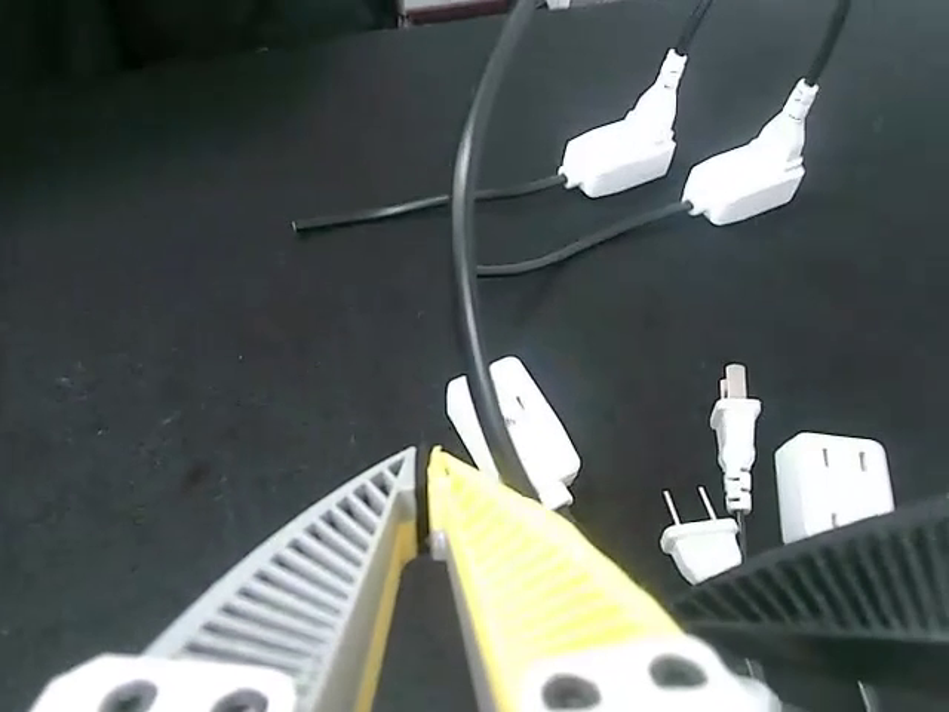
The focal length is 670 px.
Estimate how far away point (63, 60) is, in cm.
36.9
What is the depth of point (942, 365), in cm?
27.5
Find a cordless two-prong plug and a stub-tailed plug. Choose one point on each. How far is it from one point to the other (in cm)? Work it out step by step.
Cordless two-prong plug: pixel (697, 537), depth ≈ 21.8 cm
Stub-tailed plug: pixel (731, 433), depth ≈ 23.7 cm
Gap across the image ≈ 3.6 cm
Depth gap = 23.7 − 21.8 = 1.9 cm
Total distance = √(gap across the image² + depth gap²) = √(3.6² + 1.9²) = 4.1 cm
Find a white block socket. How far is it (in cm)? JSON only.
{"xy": [831, 482], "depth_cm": 22.2}
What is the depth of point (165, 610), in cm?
21.2
